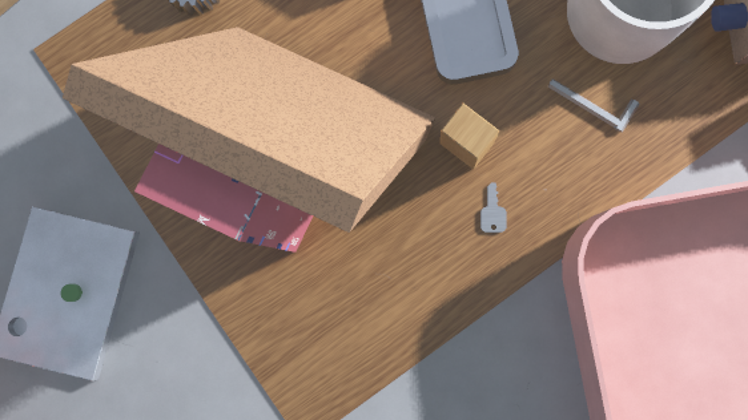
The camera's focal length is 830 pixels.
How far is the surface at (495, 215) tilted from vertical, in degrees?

90 degrees

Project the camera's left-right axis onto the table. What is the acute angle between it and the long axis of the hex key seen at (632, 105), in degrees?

33 degrees

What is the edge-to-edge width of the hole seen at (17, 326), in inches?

0.5 in

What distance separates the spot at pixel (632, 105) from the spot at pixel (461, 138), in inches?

5.6 in

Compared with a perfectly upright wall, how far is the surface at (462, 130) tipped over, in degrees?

90 degrees

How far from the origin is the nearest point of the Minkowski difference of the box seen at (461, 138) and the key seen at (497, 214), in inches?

0.6 in

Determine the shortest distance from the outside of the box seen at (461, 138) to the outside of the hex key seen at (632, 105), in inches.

2.3 in

